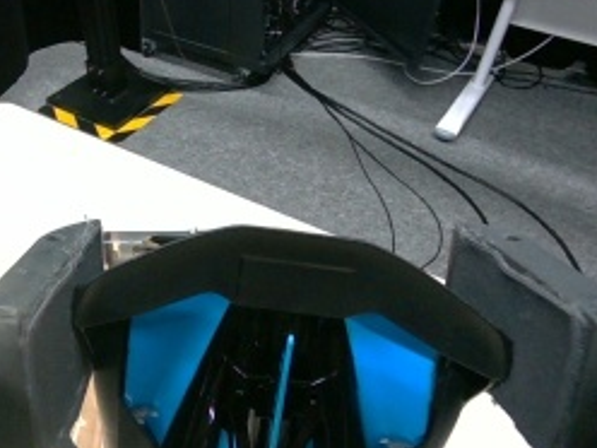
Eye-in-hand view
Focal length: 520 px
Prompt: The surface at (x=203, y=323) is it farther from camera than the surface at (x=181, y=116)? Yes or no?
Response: No

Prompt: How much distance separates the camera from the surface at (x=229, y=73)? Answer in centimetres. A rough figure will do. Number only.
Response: 181

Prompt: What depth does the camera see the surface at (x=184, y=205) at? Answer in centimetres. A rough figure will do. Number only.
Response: 49

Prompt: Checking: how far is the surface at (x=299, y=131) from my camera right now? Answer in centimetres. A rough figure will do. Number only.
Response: 167

